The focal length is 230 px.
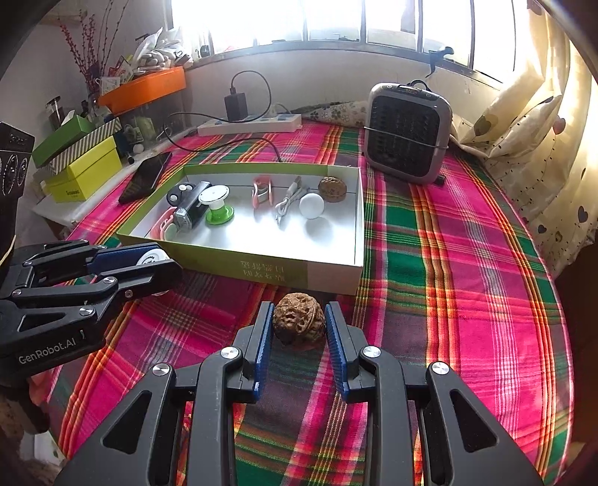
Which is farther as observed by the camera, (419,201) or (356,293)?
(419,201)

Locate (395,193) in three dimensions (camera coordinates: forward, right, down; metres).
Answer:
(0.267, 0.124, -0.072)

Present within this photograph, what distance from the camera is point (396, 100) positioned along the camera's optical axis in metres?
0.223

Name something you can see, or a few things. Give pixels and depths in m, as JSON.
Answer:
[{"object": "walnut", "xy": [298, 320], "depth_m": 0.101}]

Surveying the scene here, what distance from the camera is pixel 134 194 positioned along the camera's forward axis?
30.0 centimetres

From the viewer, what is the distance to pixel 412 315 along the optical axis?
6.18 inches

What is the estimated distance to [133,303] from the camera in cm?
17.2

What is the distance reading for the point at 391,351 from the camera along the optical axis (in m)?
0.140

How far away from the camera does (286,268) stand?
0.529 feet

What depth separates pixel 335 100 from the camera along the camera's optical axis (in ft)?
1.565

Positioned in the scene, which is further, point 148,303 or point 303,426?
point 148,303

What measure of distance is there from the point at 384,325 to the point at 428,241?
109 mm

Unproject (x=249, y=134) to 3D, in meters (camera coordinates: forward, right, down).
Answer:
(0.454, -0.105, -0.256)

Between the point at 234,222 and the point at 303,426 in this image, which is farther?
the point at 234,222

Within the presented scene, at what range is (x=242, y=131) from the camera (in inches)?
18.27

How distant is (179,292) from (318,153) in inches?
11.63

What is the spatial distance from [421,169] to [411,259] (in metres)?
0.143

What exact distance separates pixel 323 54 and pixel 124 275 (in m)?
0.590
